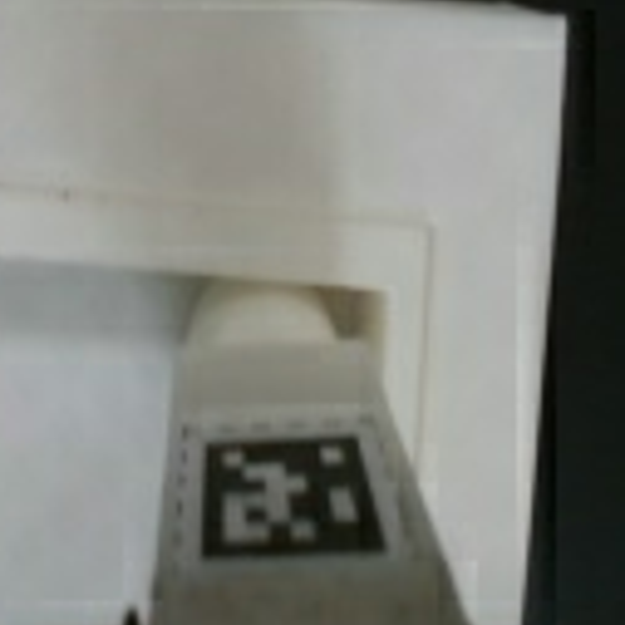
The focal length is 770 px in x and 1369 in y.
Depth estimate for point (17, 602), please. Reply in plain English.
About 16.1 centimetres.
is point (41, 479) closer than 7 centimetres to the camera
No
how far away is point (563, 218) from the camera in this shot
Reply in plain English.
Roughly 16.5 centimetres from the viewpoint.
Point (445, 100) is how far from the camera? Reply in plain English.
Maybe 12.9 centimetres.
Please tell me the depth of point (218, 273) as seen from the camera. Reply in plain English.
12.9 centimetres, roughly.
